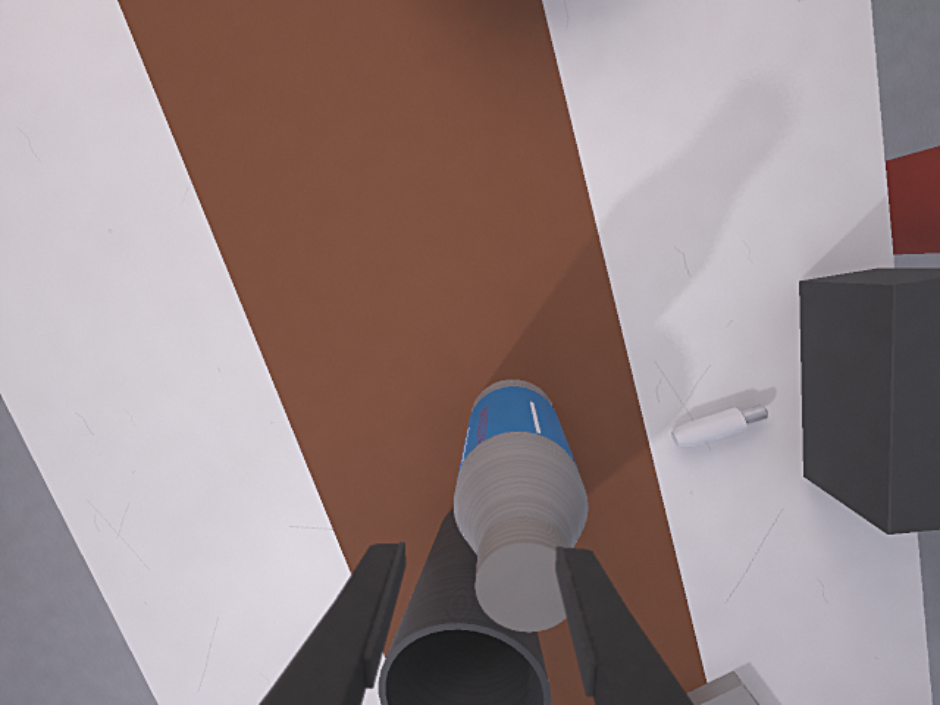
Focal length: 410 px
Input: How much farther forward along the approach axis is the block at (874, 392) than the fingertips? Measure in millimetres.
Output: 115 mm
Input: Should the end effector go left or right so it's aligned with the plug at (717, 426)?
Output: right
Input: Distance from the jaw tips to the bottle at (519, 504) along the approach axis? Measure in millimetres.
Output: 54 mm
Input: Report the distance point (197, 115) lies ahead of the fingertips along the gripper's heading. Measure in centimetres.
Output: 17.4 cm
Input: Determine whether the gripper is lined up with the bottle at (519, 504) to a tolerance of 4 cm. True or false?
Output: true
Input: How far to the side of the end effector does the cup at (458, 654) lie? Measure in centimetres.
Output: left 1.1 cm
